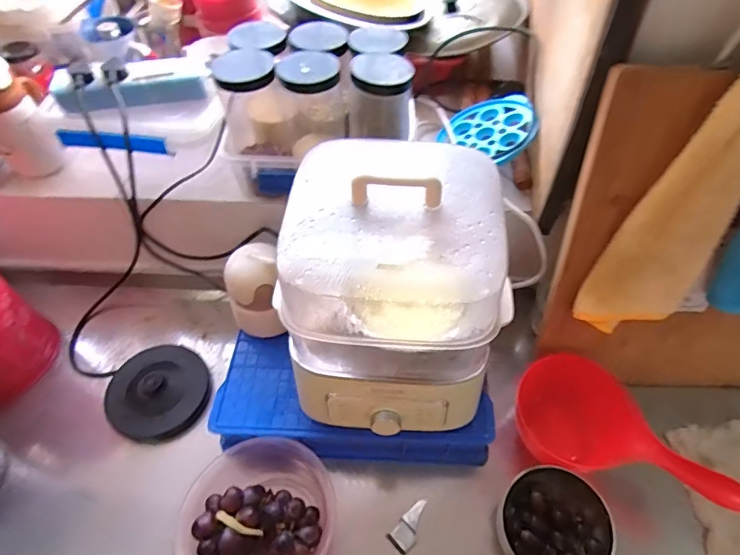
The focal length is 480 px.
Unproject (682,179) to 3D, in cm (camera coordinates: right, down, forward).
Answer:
(30.8, -9.6, 45.6)

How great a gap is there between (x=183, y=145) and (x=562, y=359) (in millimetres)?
598

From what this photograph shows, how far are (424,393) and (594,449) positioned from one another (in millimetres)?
278

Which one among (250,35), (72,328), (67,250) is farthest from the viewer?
(67,250)

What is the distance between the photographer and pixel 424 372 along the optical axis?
0.489 metres

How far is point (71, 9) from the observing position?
793 mm

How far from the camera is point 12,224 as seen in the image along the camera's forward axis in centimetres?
83.9

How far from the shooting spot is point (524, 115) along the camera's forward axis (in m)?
0.663

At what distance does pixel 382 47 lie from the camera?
0.567 metres

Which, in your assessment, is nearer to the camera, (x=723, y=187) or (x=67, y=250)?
(x=723, y=187)

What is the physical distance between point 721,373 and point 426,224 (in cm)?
53.2

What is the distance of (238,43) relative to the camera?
0.587 meters

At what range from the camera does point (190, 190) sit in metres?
0.697

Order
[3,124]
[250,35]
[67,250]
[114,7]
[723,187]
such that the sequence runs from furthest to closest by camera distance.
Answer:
[67,250]
[114,7]
[3,124]
[250,35]
[723,187]

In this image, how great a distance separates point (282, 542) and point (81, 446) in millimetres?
341

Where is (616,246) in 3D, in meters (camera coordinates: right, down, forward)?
(0.273, -0.034, 0.517)

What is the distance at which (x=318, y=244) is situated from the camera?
1.388 ft

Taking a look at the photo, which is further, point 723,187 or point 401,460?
point 401,460

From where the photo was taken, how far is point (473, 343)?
447 millimetres

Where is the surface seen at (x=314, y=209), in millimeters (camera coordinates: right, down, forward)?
(-50, -63, 449)

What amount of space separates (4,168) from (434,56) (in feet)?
2.173

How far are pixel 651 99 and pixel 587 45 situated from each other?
8.1 cm

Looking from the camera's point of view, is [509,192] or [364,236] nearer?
[364,236]
